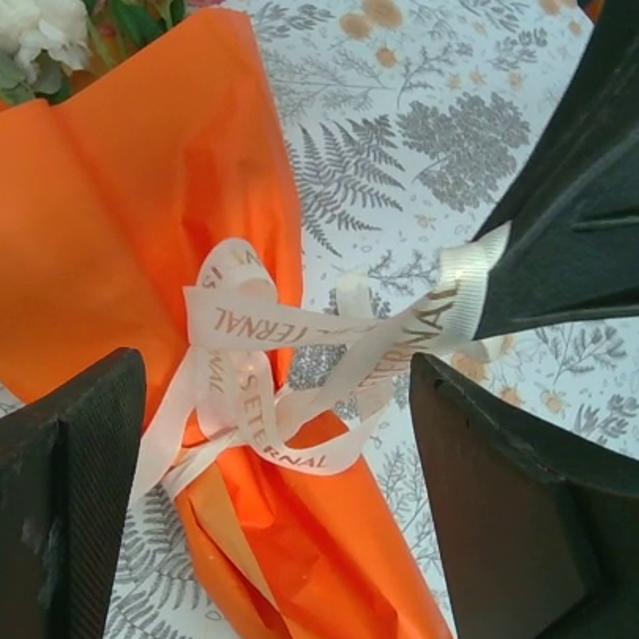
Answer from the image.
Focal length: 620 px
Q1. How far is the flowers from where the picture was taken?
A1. 37.5 centimeters.

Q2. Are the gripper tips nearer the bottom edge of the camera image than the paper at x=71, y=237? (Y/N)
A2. Y.

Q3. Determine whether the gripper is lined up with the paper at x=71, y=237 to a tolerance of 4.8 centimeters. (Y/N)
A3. N

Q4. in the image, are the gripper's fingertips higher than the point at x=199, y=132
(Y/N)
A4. N.

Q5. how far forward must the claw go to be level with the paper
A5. About 11.5 centimeters along the axis.

